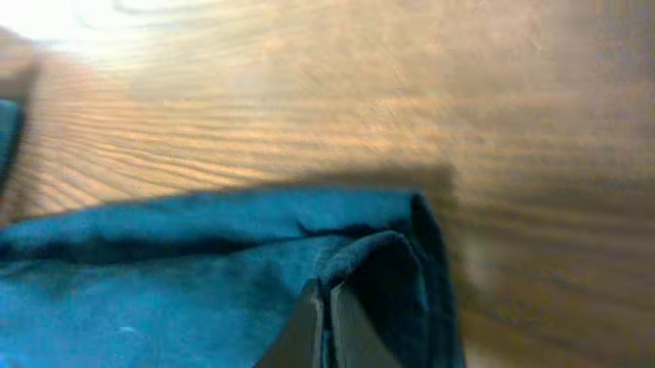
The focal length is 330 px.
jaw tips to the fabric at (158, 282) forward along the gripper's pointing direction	62 millimeters.
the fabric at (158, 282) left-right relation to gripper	Left.
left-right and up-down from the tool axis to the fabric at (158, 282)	86 millimeters to the left, 47 millimeters down.
